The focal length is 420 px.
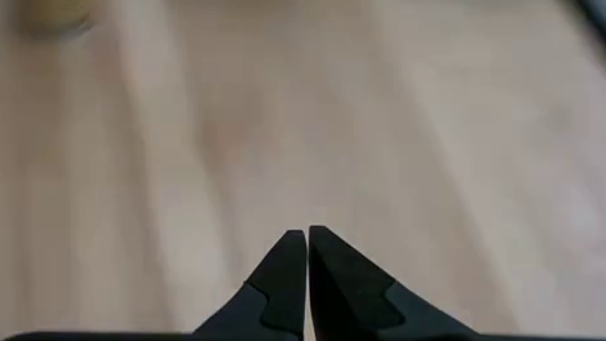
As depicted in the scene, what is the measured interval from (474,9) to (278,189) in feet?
1.10

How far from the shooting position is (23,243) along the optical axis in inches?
8.58

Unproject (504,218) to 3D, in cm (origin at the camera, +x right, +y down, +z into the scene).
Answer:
(16.3, 4.0, 35.5)

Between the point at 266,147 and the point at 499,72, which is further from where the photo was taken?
the point at 499,72

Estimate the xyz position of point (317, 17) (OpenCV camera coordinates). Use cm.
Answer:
(1.2, -13.8, 38.1)

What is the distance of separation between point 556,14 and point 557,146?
20.9 cm

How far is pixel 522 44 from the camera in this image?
479 mm

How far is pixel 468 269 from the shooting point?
320 mm

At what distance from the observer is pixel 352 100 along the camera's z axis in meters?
0.35

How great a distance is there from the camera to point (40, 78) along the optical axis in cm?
26.2

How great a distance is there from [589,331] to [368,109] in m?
0.24

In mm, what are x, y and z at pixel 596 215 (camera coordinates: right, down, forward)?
(262, 40, 398)

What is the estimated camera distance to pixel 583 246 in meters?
0.38

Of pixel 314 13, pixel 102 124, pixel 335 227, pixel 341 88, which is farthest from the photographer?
pixel 314 13

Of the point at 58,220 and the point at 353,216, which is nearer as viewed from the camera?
the point at 58,220

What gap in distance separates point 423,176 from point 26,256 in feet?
0.92

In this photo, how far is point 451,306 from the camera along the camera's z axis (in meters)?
0.30

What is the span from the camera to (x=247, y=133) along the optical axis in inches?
11.86

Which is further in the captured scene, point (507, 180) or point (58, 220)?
point (507, 180)

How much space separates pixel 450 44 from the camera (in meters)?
0.43

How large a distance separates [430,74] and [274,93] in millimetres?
162

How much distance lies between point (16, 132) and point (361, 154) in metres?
0.24

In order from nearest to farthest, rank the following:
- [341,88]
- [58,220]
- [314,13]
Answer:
1. [58,220]
2. [341,88]
3. [314,13]
